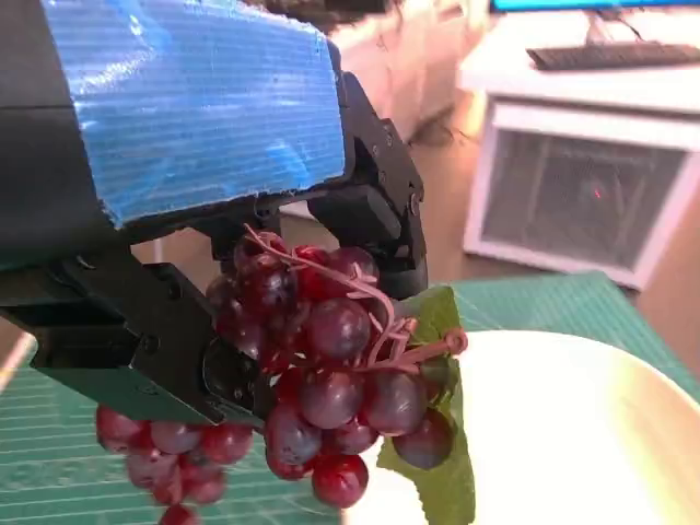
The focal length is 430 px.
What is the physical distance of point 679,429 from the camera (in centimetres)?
27.6

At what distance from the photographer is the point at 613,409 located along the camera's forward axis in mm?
317

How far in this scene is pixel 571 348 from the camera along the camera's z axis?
0.328 m

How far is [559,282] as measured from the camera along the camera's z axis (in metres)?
0.464

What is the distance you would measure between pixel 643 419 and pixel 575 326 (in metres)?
0.121

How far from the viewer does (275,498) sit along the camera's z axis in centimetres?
29.2

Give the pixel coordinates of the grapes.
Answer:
(317, 382)

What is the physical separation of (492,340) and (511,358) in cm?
2.3

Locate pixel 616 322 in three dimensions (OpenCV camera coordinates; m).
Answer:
(0.258, 0.055, 0.410)

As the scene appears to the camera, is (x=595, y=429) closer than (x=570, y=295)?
Yes

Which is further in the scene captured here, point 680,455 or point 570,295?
point 570,295

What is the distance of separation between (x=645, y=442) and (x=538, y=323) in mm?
139

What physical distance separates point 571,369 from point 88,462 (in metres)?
0.374

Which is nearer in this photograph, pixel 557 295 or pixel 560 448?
pixel 560 448

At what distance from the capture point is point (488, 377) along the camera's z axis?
343 millimetres

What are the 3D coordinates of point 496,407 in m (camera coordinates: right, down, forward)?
(0.118, 0.113, 0.340)

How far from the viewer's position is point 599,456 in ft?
1.003

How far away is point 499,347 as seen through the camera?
1.097 feet
